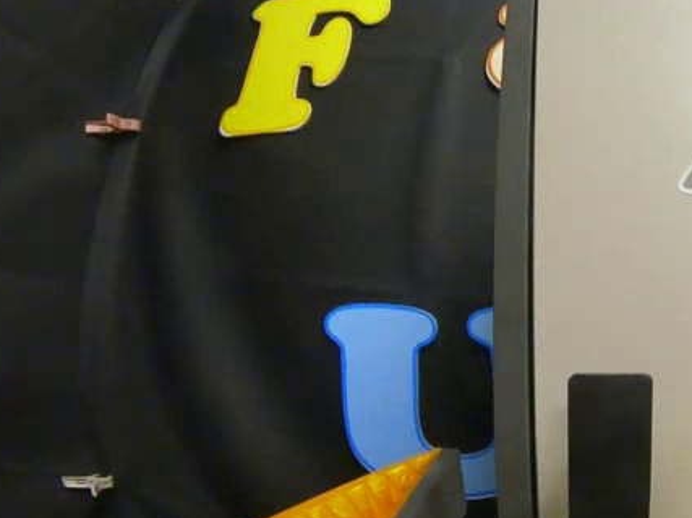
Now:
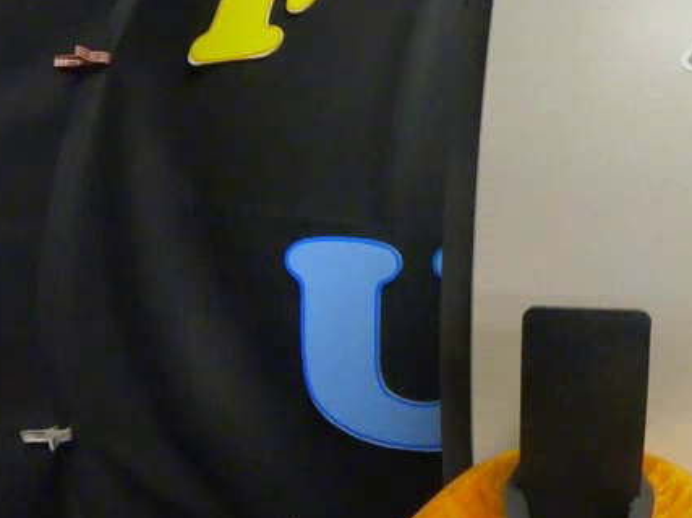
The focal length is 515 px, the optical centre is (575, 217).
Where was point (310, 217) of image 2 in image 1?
[347, 284]
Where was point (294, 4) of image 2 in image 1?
[319, 76]
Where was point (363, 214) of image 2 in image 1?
[398, 281]
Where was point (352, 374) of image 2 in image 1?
[392, 429]
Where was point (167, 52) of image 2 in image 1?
[198, 122]
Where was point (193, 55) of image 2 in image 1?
[224, 127]
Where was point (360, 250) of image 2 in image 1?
[397, 315]
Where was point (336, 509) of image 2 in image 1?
out of view
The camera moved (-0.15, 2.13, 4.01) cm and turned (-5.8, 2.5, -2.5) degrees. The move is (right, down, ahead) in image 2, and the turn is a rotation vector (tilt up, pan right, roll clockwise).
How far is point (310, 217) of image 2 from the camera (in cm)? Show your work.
In image 1: (347, 284)
Lens distortion: too large to triangulate
Depth ≈ 59.3 cm
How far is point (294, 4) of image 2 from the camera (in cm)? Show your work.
In image 1: (319, 76)
Lens distortion: too large to triangulate
Depth ≈ 61.6 cm
